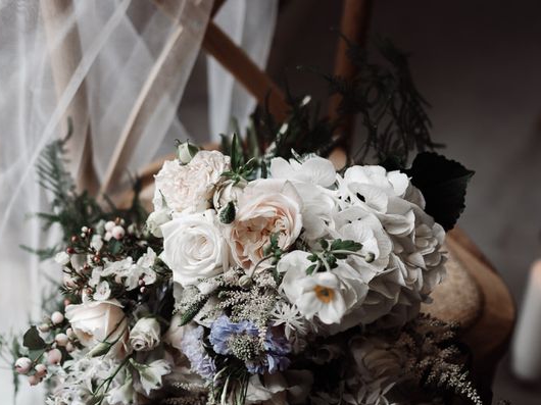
How far does the wedding bouquet located at (264,330) lie from the point of view of this shot? Tell me briefly.
101 centimetres or so.
